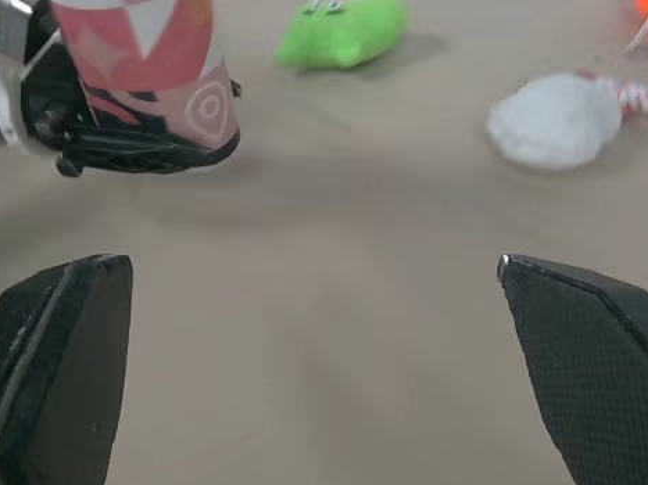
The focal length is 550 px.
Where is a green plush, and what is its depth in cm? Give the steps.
Position in the image: (344, 29)
Edge pixels: (279, 43), (407, 22)
Span in pixels = sqrt((407 - 279)^2 + (43 - 22)^2) = 130 px
Physical span: about 10.7 cm
Distance = focal length * physical span / span in pixels = 550 * 10.7 / 130 = 45.3 cm
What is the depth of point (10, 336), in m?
0.065
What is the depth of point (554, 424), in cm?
8.4
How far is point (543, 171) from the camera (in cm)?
31.7
